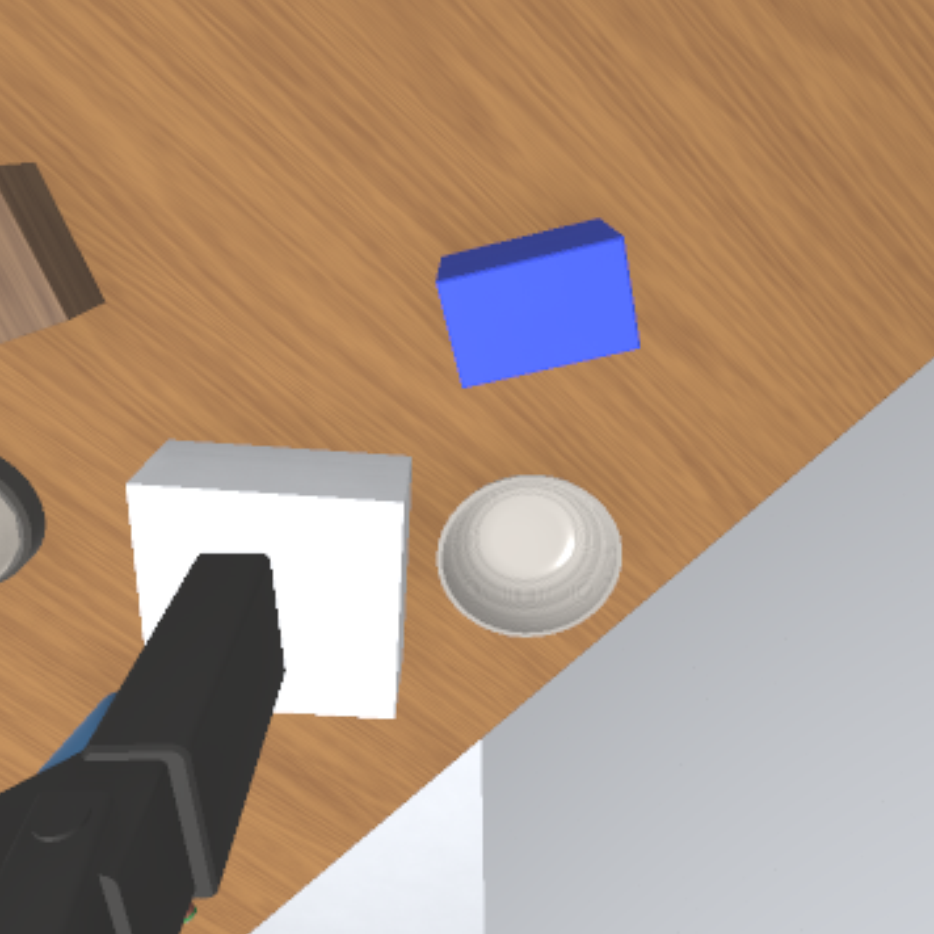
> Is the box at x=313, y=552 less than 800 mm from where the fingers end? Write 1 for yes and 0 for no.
1
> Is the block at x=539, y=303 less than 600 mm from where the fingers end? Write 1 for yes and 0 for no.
1
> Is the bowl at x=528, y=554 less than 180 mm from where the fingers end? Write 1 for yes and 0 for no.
0
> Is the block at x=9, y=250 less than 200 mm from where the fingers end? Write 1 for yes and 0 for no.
0
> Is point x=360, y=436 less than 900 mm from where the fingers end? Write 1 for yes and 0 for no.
1
